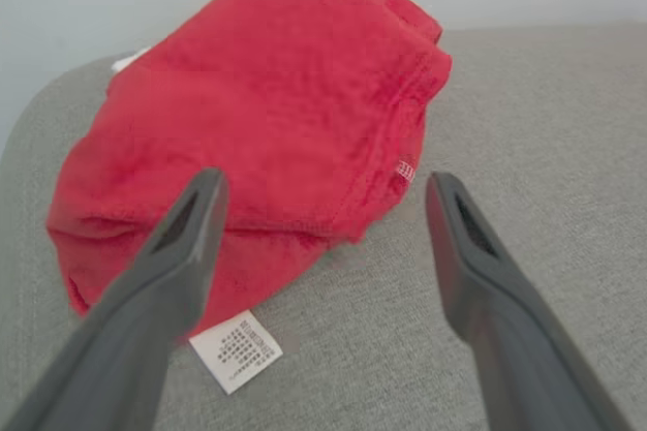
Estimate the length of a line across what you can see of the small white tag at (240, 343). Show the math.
True span ≈ 2.5 cm
Edge pixels: (208, 367), (262, 328)
Apparent span = √((262 - 208)² + (367 - 328)²) = 67 px
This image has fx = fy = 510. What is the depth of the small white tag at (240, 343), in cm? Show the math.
Depth = focal length × true span / apparent span = 510 × 2.5 / 67 = 19.0 cm
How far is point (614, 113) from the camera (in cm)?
35.5
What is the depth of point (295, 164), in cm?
19.3
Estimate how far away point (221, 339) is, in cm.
19.8
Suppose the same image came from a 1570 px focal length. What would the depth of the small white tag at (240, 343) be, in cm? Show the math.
Depth = focal length × true span / apparent span = 1570 × 2.5 / 67 = 58.6 cm
